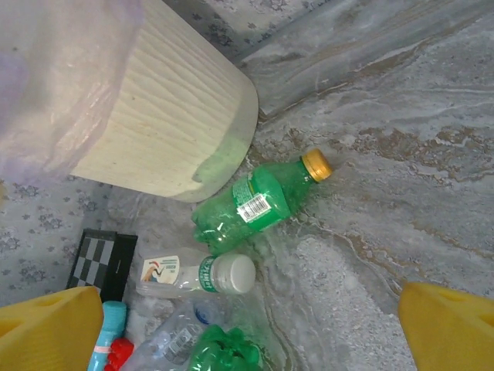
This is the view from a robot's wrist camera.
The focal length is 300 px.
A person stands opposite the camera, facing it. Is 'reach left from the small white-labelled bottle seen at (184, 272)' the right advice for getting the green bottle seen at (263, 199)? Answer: yes
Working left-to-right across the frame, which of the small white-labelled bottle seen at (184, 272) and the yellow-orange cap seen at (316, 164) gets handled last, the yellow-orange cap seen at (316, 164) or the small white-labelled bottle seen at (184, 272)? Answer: the yellow-orange cap
